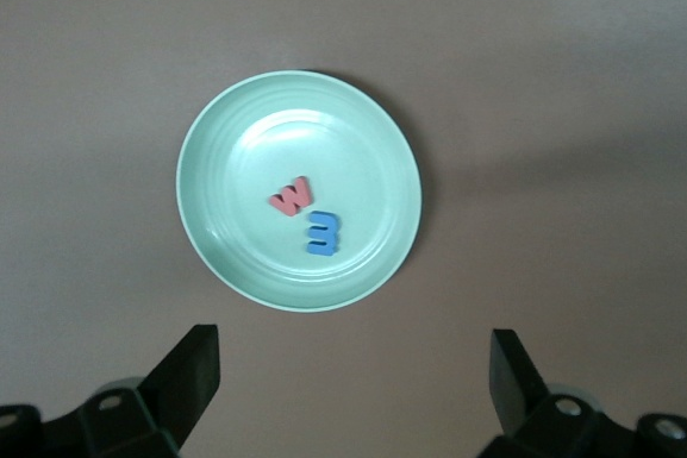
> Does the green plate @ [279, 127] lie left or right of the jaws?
Left.
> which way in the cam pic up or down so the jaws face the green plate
Up.
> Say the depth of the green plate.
38.0 cm.
